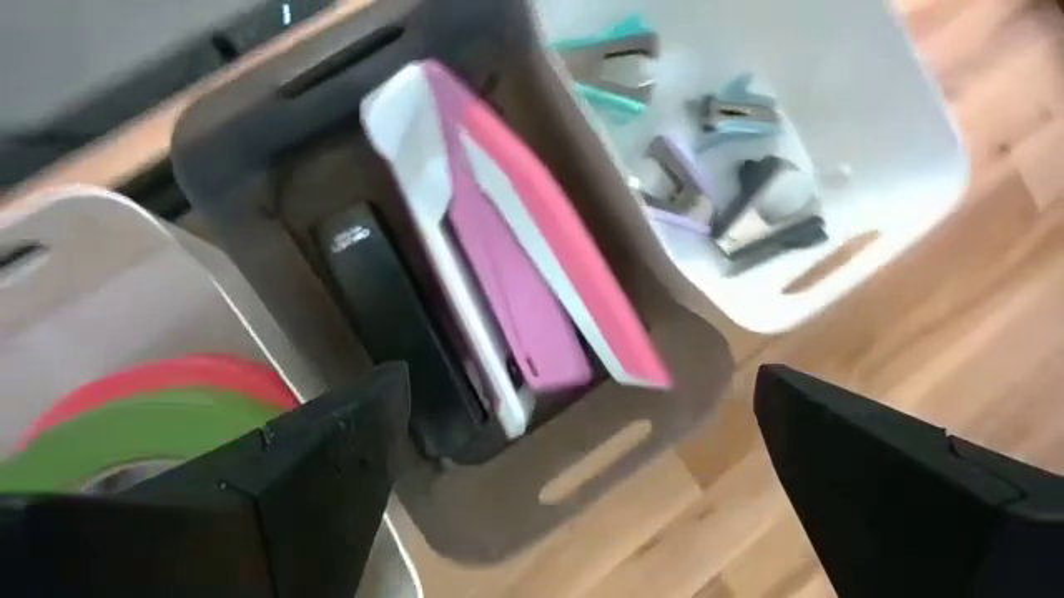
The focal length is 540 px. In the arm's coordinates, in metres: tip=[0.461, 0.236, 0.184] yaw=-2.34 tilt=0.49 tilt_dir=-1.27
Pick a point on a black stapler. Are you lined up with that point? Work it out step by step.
Black stapler: at (386, 316)
Where the gripper would land: (485, 370)
Error right in the picture ≈ -0.042 m
Error up in the picture ≈ 0.022 m
Picture right, in the arm's axes = (cos(yaw), sin(yaw)) = (cos(-2.34), sin(-2.34)) = (-0.696, -0.718)
Picture up, in the arm's axes = (-sin(yaw), cos(yaw)) = (0.718, -0.696)
Move = error right * picture right + error up * picture up = -0.042 * (-0.696, -0.718) + 0.022 * (0.718, -0.696) = (0.045, 0.015) m
Goal = tip + move = (0.461, 0.236) + (0.045, 0.015) = (0.506, 0.251) m
Distance to move = sqrt(0.045^2 + 0.015^2) = 0.047 m
Lined up (within 0.02 m)? 0.047 >= 0.02, so no
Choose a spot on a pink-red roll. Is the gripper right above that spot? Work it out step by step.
Pink-red roll: at (167, 379)
Where the gripper would land: (485, 370)
Error right in the picture ≈ -0.115 m
Error up in the picture ≈ -0.001 m
Picture right, in the arm's axes = (cos(yaw), sin(yaw)) = (cos(-2.34), sin(-2.34)) = (-0.696, -0.718)
Picture up, in the arm's axes = (-sin(yaw), cos(yaw)) = (0.718, -0.696)
Move = error right * picture right + error up * picture up = -0.115 * (-0.696, -0.718) + (-0.001) * (0.718, -0.696) = (0.079, 0.083) m
Goal = tip + move = (0.461, 0.236) + (0.079, 0.083) = (0.540, 0.319) m
Distance to move = sqrt(0.079^2 + 0.083^2) = 0.115 m
Lined up (within 0.02 m)? 0.115 >= 0.02, so no
